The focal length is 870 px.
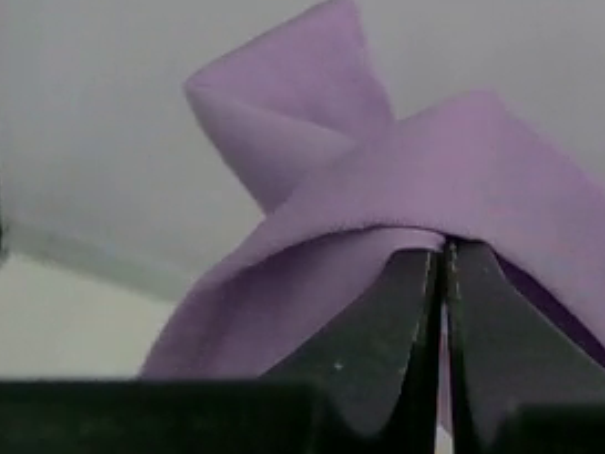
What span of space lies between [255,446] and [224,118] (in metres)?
0.178

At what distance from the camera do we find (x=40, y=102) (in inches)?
26.58

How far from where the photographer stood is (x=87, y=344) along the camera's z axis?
0.700m

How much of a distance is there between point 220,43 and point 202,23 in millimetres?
18

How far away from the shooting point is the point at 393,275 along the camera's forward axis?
11.2 centimetres

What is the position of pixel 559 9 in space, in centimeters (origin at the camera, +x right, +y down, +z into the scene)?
(15.1, -12.8, 48.9)

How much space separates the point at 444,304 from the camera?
109 mm

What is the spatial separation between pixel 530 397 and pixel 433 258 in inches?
1.80

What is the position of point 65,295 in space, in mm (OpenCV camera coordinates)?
(-181, 51, 725)

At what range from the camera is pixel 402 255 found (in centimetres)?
12.1

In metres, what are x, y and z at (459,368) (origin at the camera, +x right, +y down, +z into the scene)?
(0.015, 0.013, 0.084)

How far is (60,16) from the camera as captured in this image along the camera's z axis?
0.608 metres

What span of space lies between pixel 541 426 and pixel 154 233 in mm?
724

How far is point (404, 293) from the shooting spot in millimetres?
105

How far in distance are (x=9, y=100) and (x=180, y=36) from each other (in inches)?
6.58

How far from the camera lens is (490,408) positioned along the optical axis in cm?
7.0

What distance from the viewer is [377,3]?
52.5cm
